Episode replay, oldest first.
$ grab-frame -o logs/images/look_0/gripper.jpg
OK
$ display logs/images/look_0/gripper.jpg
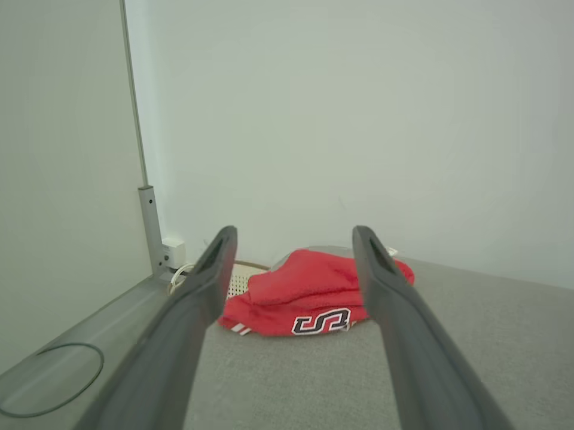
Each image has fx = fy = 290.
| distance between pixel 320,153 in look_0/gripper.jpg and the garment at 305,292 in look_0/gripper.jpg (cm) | 43.7 |
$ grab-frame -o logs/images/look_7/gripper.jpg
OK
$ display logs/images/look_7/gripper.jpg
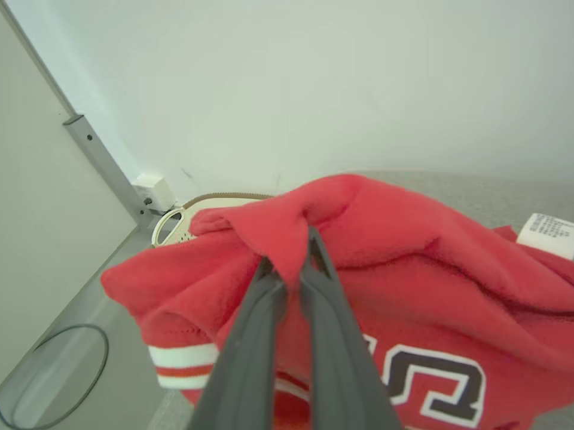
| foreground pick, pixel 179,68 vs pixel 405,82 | pixel 405,82 |
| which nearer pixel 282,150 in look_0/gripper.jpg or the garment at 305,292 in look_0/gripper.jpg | garment at 305,292 in look_0/gripper.jpg |
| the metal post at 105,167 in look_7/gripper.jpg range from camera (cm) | 66.8 |
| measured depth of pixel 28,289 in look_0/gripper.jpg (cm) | 64.9 |
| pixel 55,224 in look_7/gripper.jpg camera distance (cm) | 60.4 |
